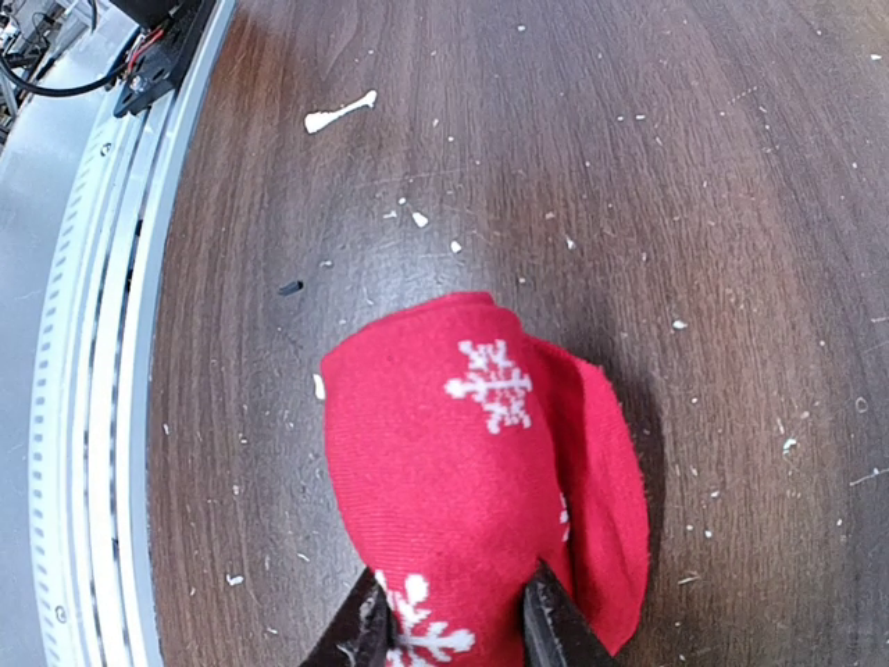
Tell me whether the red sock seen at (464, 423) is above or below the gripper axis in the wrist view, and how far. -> 46 millimetres up
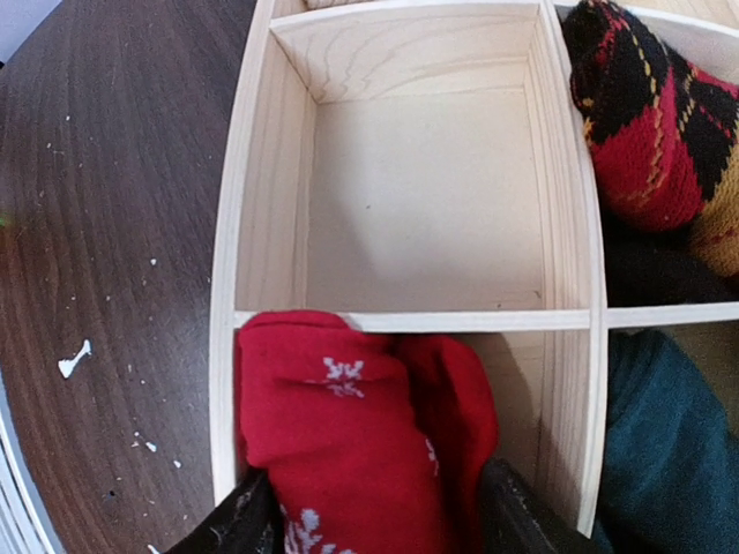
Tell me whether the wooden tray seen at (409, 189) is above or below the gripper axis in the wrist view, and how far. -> 60 millimetres up
